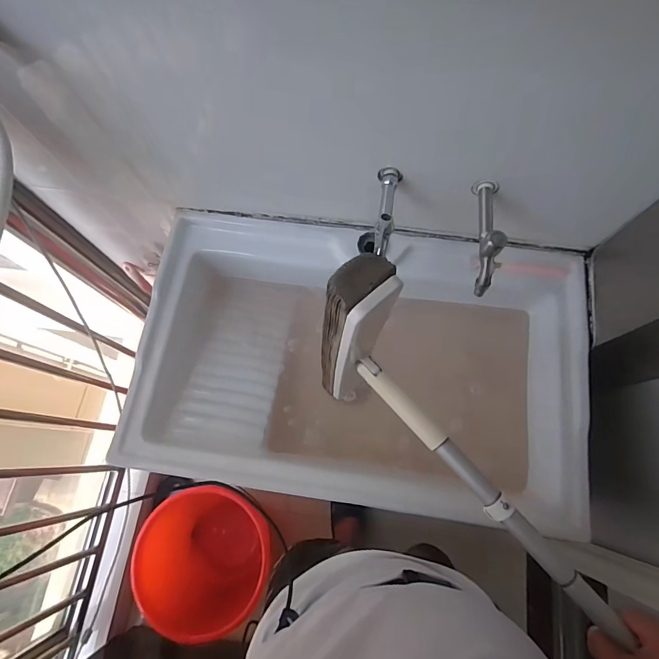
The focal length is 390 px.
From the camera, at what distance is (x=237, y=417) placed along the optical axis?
801 millimetres

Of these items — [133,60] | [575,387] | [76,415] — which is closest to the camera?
[575,387]

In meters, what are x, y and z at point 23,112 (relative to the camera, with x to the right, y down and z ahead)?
(-0.592, -0.420, 0.760)

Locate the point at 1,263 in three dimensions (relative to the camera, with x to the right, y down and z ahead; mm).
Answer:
(-1053, -211, 1261)

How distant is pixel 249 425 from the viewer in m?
0.793

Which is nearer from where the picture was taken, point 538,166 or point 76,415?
point 538,166

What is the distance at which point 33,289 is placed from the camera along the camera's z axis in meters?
1.362

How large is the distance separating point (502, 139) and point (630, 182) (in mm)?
255

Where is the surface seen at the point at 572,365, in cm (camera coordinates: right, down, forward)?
(44.6, 6.6, 72.1)

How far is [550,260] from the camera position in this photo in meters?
0.778

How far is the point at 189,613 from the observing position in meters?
1.146

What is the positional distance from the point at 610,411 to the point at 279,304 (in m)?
0.783

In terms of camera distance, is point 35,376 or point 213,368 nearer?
point 213,368

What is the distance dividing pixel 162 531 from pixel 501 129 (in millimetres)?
1315

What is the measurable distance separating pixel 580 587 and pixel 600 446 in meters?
0.633

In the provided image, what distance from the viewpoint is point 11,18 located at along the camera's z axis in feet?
2.084

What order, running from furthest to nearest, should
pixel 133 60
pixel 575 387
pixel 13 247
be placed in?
pixel 13 247, pixel 133 60, pixel 575 387

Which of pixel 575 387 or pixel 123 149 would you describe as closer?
pixel 575 387

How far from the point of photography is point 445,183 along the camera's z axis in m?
0.927

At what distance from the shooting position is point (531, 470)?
0.732m

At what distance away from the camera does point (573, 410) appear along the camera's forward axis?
699 mm

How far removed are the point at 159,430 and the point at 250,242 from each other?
0.419 m

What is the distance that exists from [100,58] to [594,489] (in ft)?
4.631
